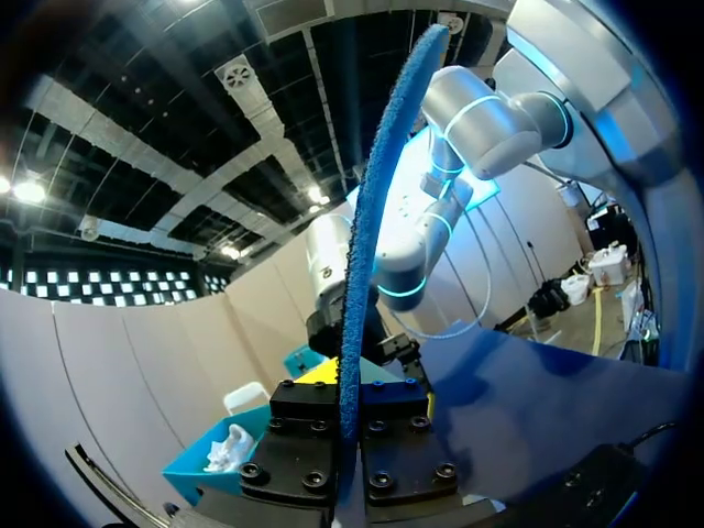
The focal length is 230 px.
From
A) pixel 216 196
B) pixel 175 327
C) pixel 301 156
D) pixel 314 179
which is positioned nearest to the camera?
pixel 175 327

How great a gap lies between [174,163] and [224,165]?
43.15 inches

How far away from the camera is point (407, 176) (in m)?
1.52

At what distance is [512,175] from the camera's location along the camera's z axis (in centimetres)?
188.6

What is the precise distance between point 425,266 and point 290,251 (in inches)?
81.89

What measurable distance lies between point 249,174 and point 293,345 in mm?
4120

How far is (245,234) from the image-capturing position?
6.43 meters

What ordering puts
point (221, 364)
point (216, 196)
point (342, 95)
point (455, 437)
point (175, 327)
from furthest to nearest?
point (216, 196) → point (342, 95) → point (221, 364) → point (175, 327) → point (455, 437)

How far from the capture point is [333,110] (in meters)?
4.07

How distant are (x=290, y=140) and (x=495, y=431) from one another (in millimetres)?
5297

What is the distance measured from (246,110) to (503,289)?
15.049ft

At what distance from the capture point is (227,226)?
565.2 cm

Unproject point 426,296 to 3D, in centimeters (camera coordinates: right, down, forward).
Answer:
(70.3, 24.7, 205.2)

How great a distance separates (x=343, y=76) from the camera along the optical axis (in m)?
3.25

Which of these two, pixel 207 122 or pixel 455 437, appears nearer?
pixel 455 437

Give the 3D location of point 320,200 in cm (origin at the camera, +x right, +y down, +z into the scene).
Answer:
(-84.6, -200.4, 654.7)

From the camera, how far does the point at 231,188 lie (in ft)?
15.19

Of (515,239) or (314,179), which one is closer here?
(515,239)

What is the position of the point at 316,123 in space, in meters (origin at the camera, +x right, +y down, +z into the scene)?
(-0.715, -3.120, 4.247)

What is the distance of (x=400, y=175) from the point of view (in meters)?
1.55

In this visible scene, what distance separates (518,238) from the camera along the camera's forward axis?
74.00 inches

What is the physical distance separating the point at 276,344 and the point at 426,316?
61.61 inches

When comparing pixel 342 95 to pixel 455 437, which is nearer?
pixel 455 437
